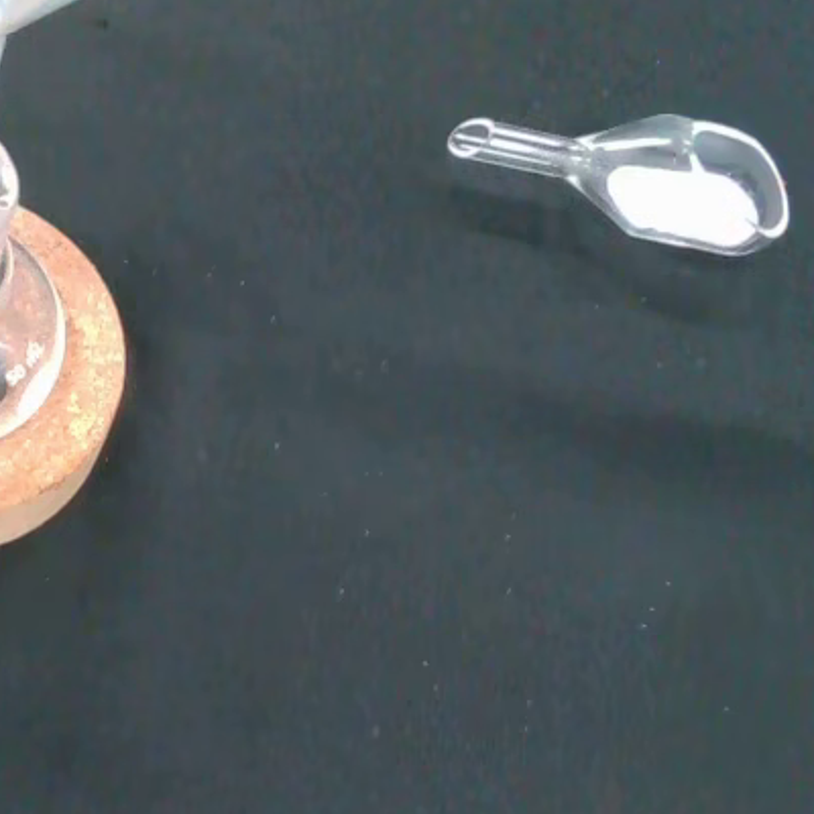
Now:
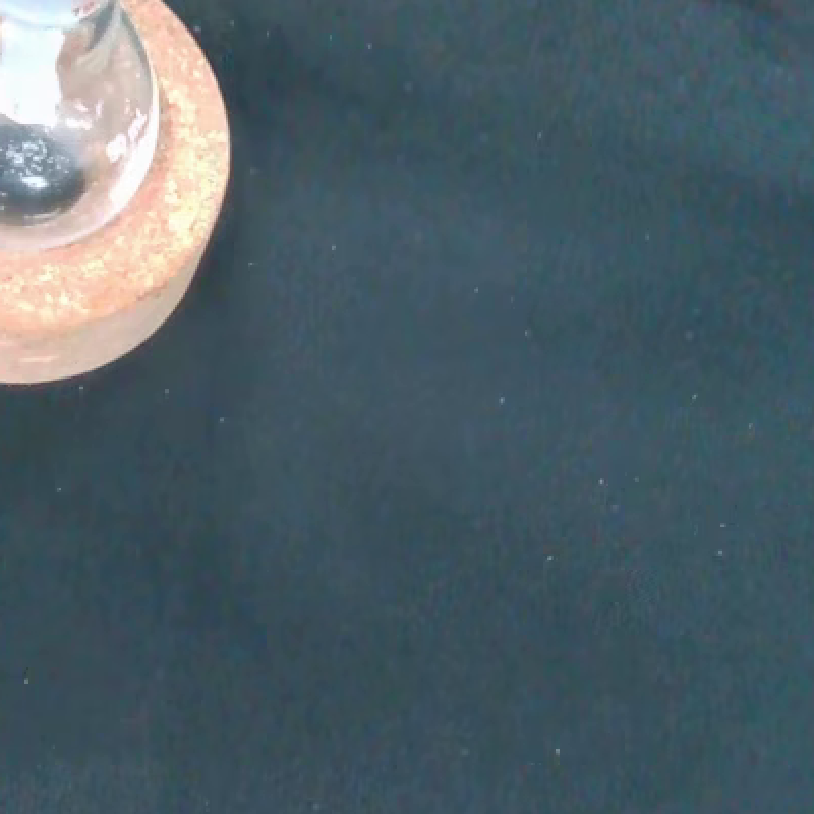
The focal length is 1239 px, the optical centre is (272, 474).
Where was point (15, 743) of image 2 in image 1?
out of view
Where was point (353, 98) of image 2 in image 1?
[228, 326]
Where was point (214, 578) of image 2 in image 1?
[81, 743]
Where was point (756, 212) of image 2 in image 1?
[568, 432]
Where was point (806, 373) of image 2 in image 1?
[606, 572]
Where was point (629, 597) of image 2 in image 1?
[445, 766]
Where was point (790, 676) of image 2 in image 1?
out of view
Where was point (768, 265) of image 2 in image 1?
[577, 478]
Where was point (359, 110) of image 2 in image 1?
[232, 337]
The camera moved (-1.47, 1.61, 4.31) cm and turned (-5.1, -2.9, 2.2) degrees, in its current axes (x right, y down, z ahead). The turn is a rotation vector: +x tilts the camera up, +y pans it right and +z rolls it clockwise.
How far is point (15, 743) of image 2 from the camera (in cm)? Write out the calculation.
In image 1: out of view, so can't triangulate
Depth by eye: about 21.8 cm
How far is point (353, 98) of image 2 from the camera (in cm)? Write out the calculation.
In image 1: (228, 326)
Lens distortion: small
Without the rotation = (228, 326) rotated by (5.1, 2.9, -2.2) degrees = (283, 213)
Parallax in y = 213 - 98 = 115 px
Pixels from centre = 213 - 474 = -261 px
Depth = (focal length * move down - pixels from centre * move ahead) / parallax = (1239 * 1.61 - (-261) * 4.31) / 115 = (1994.79 - (-1124.91)) / 115 = 3119.7 / 115 = 27.1 cm
